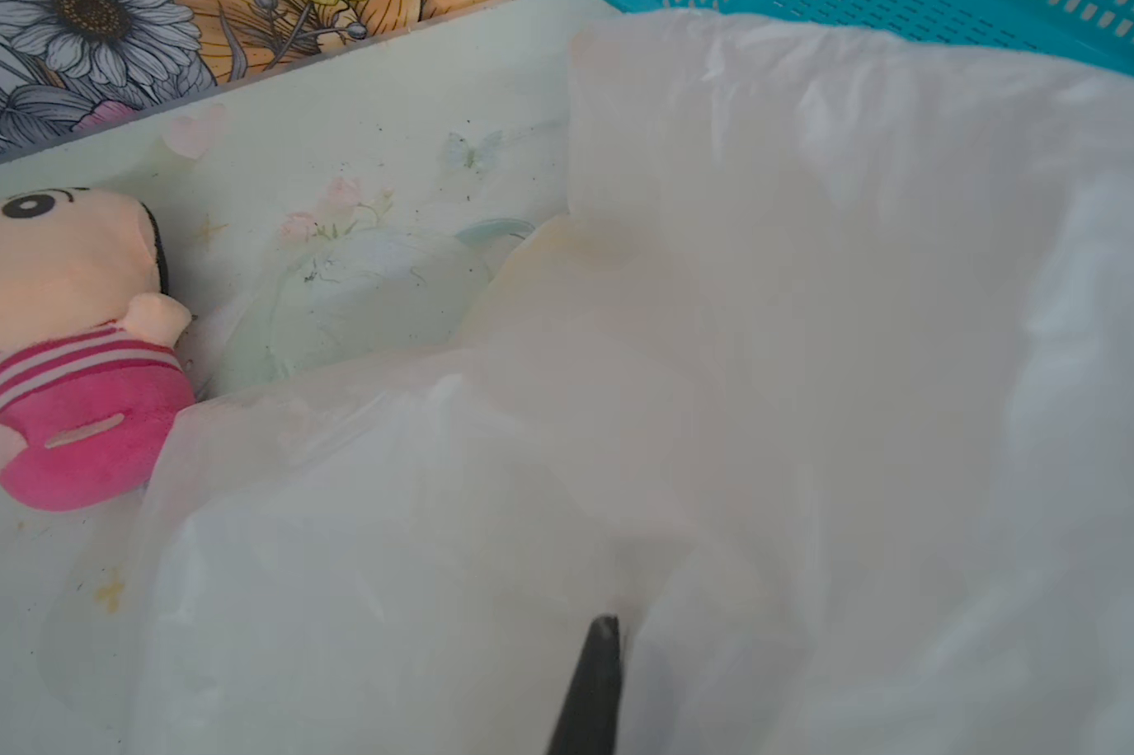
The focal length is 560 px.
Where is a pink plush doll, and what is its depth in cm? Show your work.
Position in the image: (39, 284)
Edge pixels: (16, 197), (80, 507)
Size in the image = sqrt((80 - 16)^2 + (507 - 197)^2) = 317 px
Real size: about 16.4 cm
Distance = focal length * real size / size in the image = 560 * 16.4 / 317 = 29.0 cm
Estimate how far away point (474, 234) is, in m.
0.371
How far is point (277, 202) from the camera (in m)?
0.393
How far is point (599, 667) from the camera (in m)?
0.071
